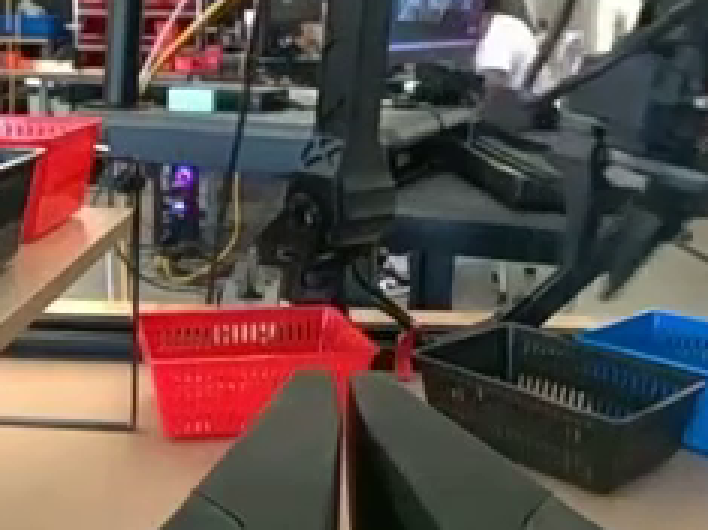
Compute the depth of the point at (691, 386) in camera coordinates.
=> 64.5 centimetres.
Compute the depth of the point at (344, 356) in camera coordinates.
=> 66.7 centimetres.
Compute the depth of the point at (299, 191) in camera coordinates.
=> 76.7 centimetres.
Compute the depth of the point at (486, 25) in camera coordinates.
=> 144.2 centimetres.
